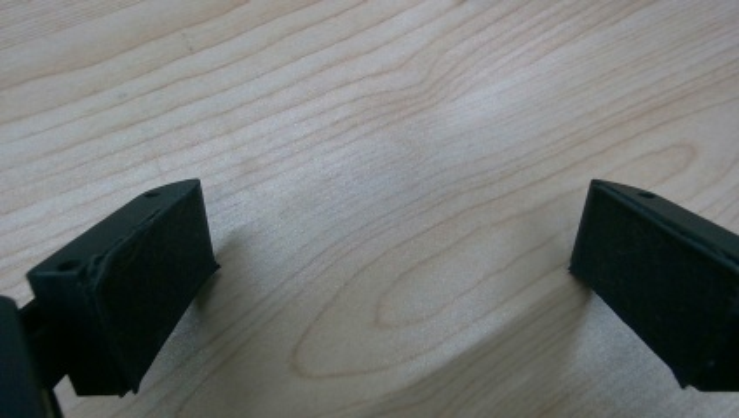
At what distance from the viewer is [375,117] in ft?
0.395

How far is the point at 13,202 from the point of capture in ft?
0.355

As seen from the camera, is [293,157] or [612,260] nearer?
[612,260]

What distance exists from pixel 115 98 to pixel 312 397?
0.364 feet

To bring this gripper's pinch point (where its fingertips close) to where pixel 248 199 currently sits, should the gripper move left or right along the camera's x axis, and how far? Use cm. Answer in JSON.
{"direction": "left", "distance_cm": 4.0}

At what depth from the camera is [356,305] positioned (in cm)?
9.9

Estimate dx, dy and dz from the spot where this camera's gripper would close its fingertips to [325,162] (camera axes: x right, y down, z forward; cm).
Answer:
(-1.8, -0.9, 0.7)

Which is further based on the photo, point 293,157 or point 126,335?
point 293,157

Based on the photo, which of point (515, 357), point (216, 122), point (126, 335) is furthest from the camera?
point (216, 122)

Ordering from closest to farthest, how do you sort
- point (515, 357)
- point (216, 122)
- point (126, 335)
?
point (126, 335)
point (515, 357)
point (216, 122)

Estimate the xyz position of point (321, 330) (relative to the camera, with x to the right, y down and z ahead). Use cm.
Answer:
(-1.2, 3.1, 9.7)

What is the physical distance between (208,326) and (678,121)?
0.155 meters

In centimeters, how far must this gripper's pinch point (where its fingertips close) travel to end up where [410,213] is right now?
0.9

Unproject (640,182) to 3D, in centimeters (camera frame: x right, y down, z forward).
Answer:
(8.2, -0.8, 11.3)

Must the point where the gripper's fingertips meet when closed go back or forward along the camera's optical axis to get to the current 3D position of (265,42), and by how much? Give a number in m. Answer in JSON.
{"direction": "forward", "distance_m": 0.023}

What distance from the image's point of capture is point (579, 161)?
0.115 meters

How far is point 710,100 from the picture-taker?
0.124 meters

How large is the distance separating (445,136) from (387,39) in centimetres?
4.3

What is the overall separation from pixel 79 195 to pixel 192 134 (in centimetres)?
3.6

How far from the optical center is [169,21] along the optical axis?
133 millimetres

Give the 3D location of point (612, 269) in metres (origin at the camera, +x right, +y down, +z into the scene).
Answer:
(0.051, 0.012, 0.079)

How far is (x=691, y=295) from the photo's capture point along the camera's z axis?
6.1cm

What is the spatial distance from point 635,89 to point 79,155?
17.9 cm

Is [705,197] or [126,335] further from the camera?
[705,197]

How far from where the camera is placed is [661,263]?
0.218ft

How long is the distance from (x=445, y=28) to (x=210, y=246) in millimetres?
107

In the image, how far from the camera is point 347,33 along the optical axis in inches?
5.21
